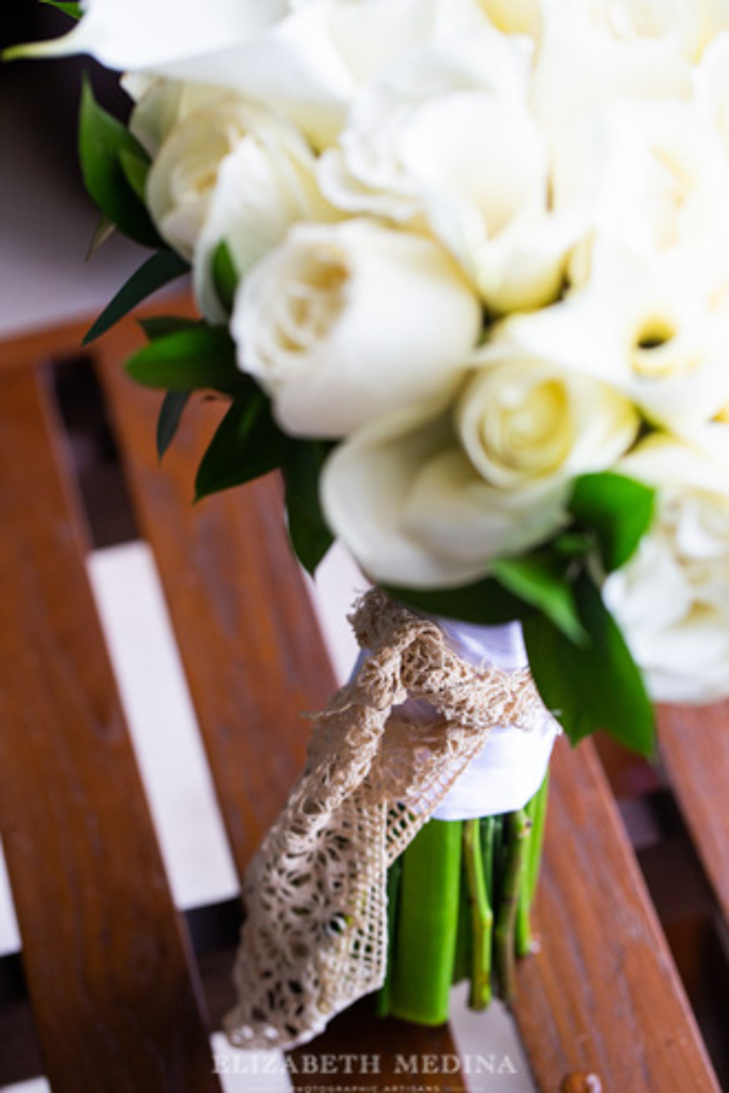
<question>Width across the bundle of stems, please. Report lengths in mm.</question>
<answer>~53 millimeters.</answer>
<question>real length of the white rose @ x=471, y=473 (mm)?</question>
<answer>~70 millimeters.</answer>
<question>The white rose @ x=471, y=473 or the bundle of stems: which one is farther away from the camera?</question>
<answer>The bundle of stems.</answer>
